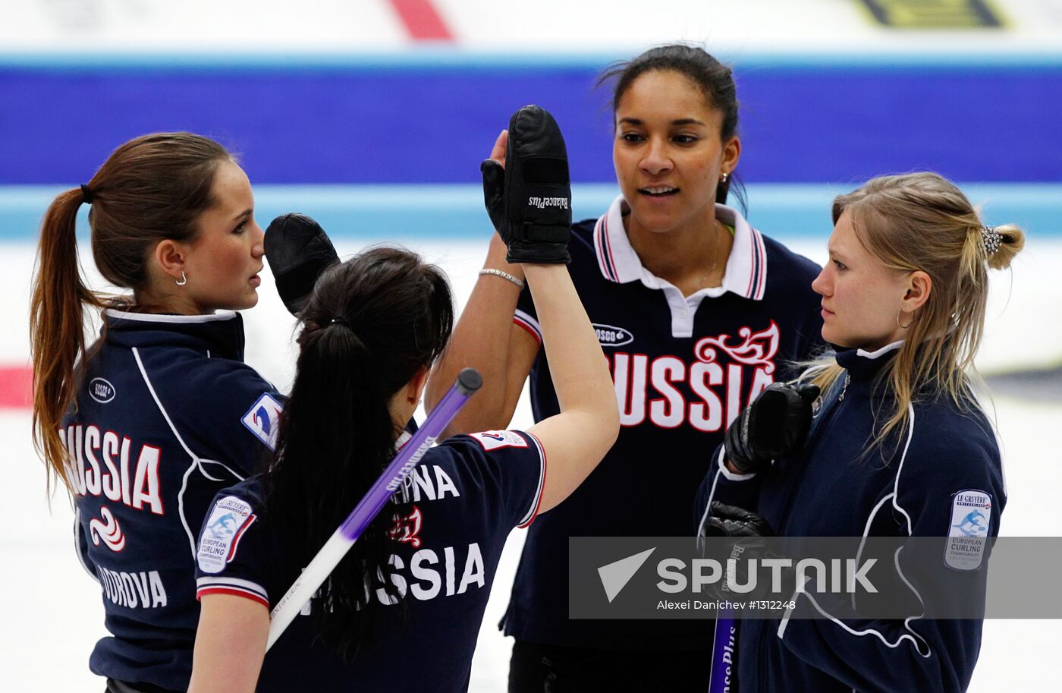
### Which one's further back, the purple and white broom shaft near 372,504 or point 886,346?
Point 886,346.

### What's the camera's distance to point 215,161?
9.0 ft.

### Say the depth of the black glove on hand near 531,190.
8.6 ft.

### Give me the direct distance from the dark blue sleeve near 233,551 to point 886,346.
3.5 ft.

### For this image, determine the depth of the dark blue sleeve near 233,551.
7.5 ft.

